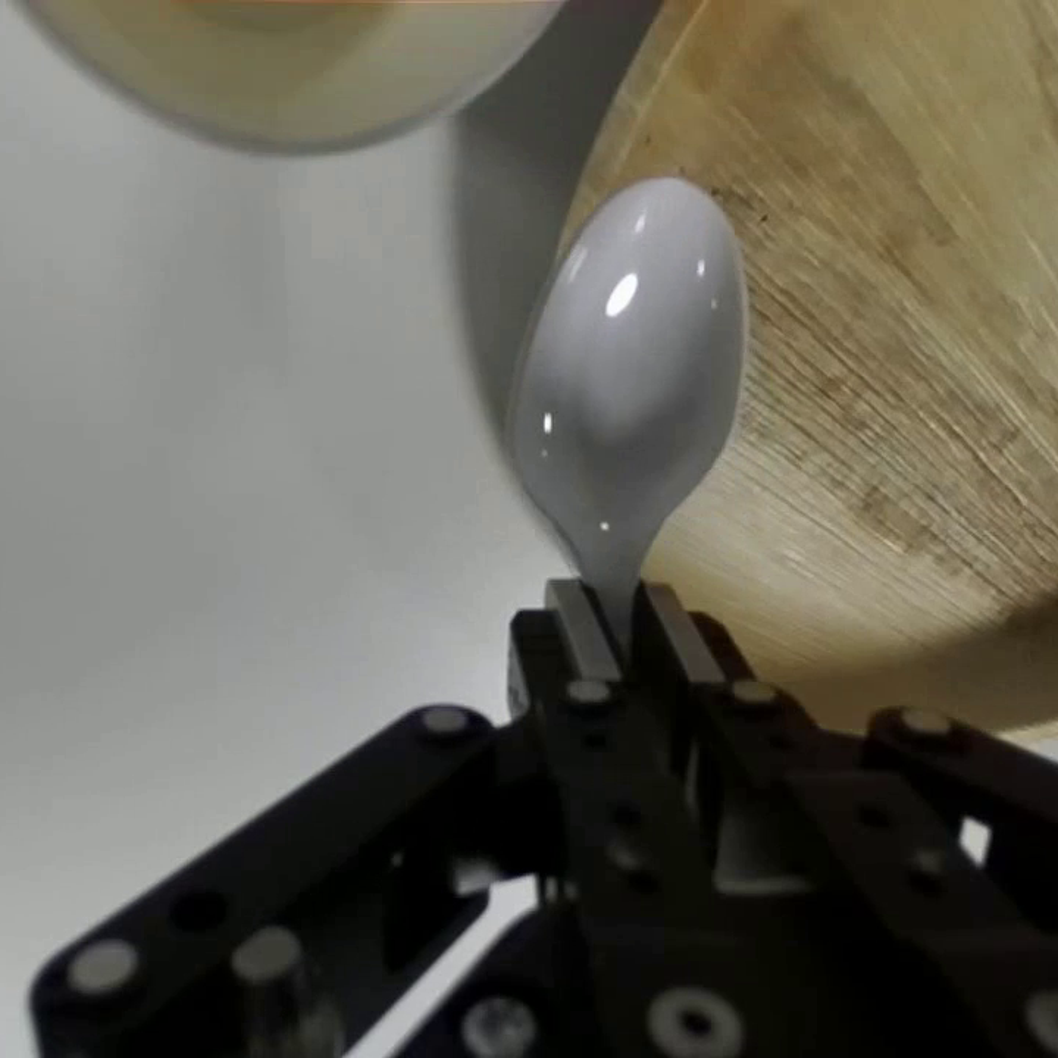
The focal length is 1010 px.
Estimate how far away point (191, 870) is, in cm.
9.5
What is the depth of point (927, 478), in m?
0.269
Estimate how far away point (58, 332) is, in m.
0.213
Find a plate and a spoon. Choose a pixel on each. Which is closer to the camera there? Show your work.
Plate: at (958, 294), depth ≈ 24.5 cm
Spoon: at (628, 353), depth ≈ 16.7 cm
Comparison: 16.7 < 24.5
Answer: spoon
